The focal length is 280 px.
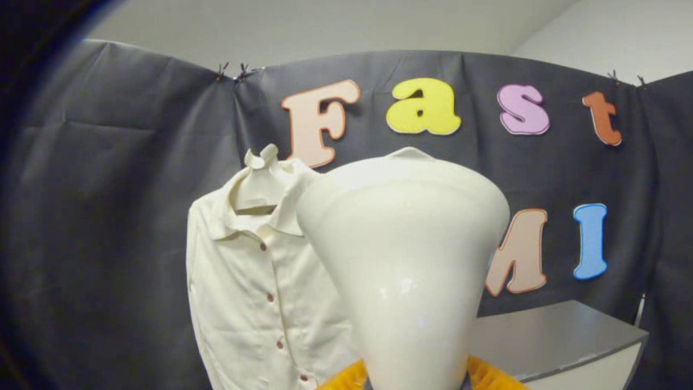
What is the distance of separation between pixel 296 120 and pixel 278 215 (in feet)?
1.871

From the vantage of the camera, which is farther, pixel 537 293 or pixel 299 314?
pixel 537 293

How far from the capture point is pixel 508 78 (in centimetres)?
77.4

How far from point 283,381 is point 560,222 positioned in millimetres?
902

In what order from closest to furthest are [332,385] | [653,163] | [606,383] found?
[332,385], [606,383], [653,163]

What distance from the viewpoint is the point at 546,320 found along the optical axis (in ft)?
1.485

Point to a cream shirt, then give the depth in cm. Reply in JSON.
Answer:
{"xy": [259, 294], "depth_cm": 44.1}

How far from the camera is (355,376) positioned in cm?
10.1

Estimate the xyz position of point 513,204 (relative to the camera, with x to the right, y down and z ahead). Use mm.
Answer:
(487, 22, 709)

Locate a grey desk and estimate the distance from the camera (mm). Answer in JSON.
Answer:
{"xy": [562, 345], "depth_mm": 321}

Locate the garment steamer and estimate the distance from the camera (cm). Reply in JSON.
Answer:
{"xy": [404, 260], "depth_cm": 9.7}

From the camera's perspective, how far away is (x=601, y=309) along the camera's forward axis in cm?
56.1

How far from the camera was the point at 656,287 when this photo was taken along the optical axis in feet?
1.508

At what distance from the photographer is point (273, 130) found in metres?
0.923

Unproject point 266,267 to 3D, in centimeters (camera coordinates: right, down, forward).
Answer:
(-14.4, 13.3, 44.6)

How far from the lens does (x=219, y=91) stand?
95.0cm

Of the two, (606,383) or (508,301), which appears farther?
(508,301)

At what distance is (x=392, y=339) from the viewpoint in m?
0.089

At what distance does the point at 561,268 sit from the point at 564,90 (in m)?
0.767

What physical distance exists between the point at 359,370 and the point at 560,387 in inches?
18.17
